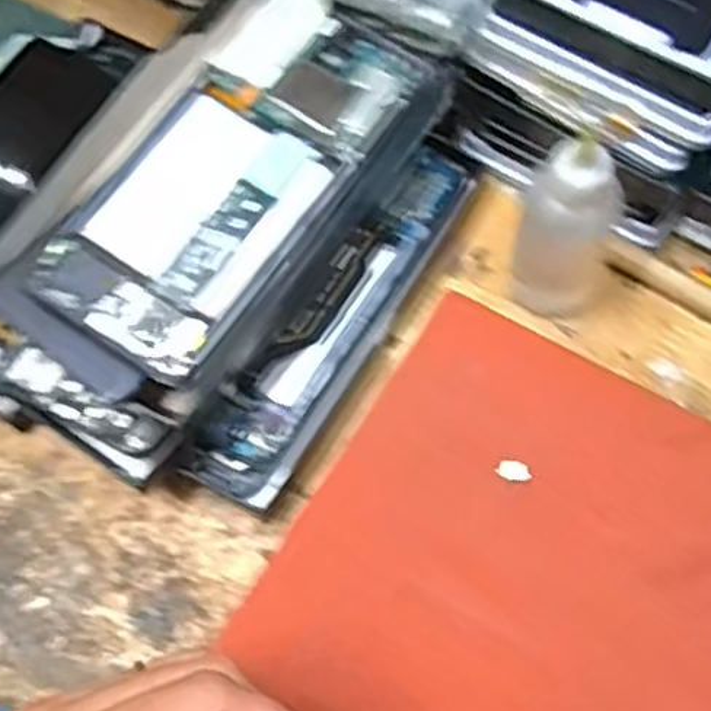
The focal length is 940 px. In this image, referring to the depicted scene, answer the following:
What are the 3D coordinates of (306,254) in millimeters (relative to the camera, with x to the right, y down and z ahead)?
(-17, -36, 348)

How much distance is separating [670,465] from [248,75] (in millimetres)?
219

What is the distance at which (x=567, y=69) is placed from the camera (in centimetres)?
35.9

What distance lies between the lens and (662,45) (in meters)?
0.339

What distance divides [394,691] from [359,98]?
219 mm

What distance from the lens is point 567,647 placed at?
0.329 meters

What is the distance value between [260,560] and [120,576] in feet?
0.172

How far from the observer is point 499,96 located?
15.20 inches

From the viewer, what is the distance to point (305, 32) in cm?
37.2

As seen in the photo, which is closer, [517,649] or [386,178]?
[517,649]

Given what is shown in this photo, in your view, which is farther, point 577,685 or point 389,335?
point 389,335

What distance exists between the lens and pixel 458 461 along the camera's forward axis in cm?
35.9

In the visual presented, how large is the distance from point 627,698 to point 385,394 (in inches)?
5.76

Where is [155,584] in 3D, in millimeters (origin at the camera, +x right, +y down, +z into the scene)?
(-74, 87, 358)

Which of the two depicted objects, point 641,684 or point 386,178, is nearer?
point 641,684

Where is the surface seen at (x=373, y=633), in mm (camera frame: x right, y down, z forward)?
(7, 101, 336)

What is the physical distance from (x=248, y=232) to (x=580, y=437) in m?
0.147

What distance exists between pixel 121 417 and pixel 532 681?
0.176 meters

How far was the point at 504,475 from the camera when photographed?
0.357 m

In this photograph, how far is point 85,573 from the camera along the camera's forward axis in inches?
14.26

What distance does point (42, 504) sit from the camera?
1.233ft
